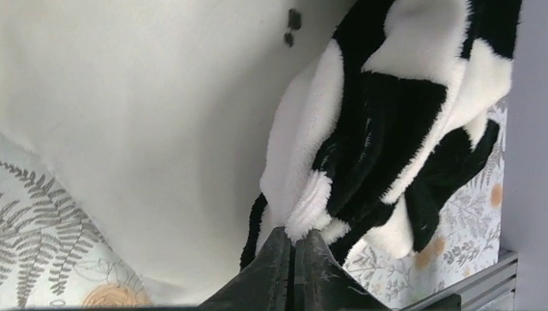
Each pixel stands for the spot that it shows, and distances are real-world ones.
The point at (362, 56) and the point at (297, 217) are 7 cm apart.
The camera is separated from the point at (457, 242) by 60 cm.
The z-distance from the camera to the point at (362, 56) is 16 cm.
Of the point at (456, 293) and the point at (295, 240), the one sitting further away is the point at (456, 293).
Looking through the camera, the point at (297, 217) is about 13 cm away.
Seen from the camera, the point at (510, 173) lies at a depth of 73 cm.
